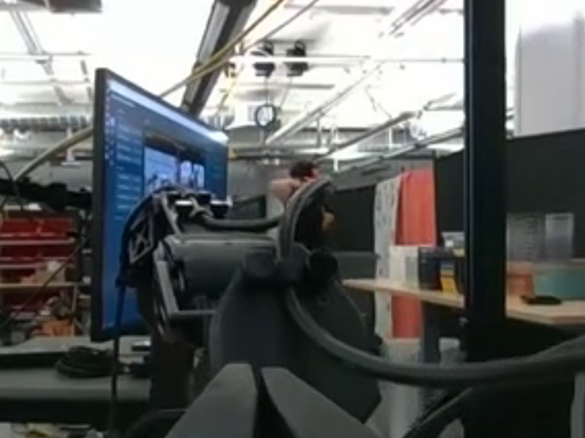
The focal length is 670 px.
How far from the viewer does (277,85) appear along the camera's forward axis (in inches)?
208.73

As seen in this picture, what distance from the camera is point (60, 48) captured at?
482.2 cm

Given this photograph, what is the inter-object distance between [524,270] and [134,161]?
1937 millimetres

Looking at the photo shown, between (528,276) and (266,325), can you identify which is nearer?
(266,325)

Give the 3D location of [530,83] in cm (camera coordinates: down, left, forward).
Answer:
(-75.7, -132.1, 409.0)

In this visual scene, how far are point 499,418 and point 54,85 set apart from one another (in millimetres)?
4866

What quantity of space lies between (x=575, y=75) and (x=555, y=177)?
0.970 m

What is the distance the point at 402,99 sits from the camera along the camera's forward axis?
5347 millimetres

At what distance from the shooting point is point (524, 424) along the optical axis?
3.447 metres

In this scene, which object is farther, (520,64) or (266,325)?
(520,64)

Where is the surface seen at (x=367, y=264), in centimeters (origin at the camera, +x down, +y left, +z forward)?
(27.9, -43.1, 409.4)

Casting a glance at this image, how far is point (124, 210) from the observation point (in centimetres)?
105.9

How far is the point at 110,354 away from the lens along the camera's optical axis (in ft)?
3.785

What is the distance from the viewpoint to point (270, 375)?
10.1 cm

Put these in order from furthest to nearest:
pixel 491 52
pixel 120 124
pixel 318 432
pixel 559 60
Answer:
pixel 559 60 > pixel 120 124 > pixel 491 52 > pixel 318 432

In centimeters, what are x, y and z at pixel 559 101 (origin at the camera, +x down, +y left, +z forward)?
(-64.0, -145.9, 403.2)

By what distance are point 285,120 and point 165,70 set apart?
101.3 centimetres

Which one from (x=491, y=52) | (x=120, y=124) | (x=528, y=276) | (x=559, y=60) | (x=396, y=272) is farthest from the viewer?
(x=559, y=60)

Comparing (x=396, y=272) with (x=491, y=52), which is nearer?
(x=491, y=52)

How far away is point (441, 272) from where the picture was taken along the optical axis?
3.067 m

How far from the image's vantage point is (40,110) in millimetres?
5055

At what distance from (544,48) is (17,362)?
3.653 metres

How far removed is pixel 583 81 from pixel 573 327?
1995 millimetres
